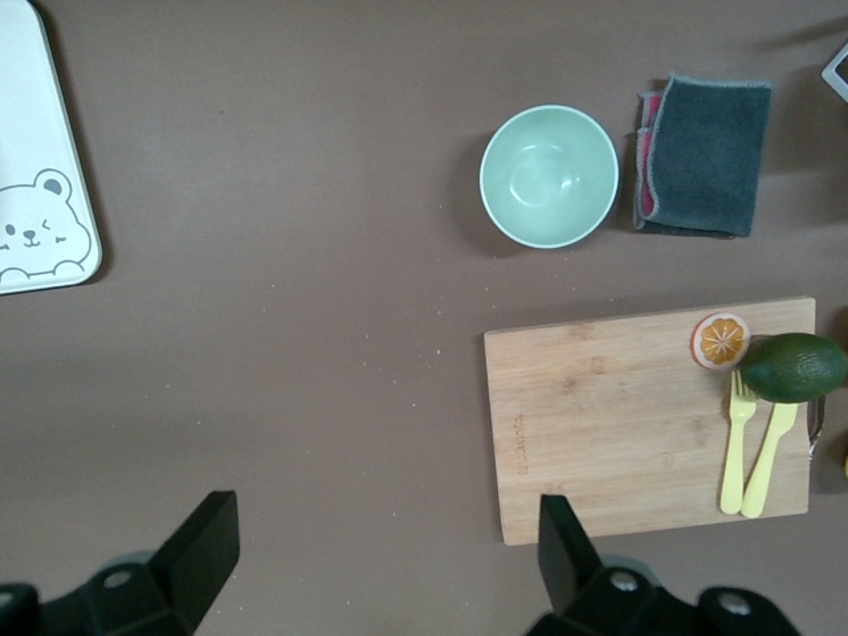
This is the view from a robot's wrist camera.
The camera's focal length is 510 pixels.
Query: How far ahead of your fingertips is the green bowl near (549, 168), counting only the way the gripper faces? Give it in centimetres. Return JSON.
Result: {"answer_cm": 32.8}
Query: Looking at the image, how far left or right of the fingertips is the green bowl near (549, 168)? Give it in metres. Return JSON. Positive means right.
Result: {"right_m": 0.126}
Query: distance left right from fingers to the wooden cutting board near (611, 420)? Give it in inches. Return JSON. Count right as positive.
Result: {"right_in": 7.9}
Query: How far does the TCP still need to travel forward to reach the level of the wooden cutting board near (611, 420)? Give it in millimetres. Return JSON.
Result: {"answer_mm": 348}
